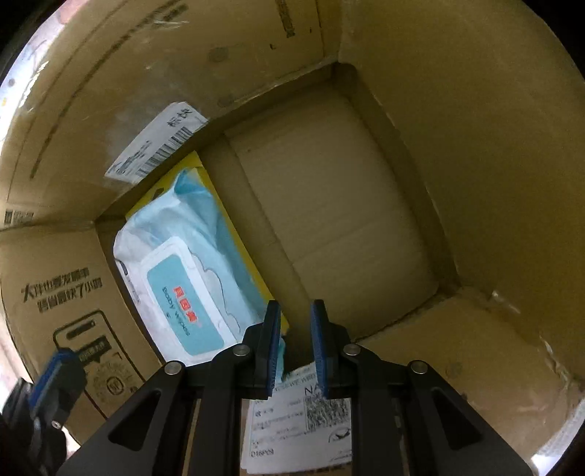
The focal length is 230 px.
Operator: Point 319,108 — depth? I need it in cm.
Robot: 18.4 cm
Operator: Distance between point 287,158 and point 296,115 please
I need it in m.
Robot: 0.045 m
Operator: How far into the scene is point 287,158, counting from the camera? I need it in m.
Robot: 0.193 m
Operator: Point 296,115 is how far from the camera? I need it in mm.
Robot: 186 mm
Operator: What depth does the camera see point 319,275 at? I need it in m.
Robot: 0.202 m
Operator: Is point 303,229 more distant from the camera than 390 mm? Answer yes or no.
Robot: no
